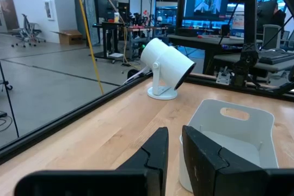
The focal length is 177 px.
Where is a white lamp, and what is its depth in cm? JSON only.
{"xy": [164, 65], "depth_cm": 52.8}
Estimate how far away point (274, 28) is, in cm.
241.4
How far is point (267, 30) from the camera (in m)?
2.441
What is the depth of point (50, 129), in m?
0.373
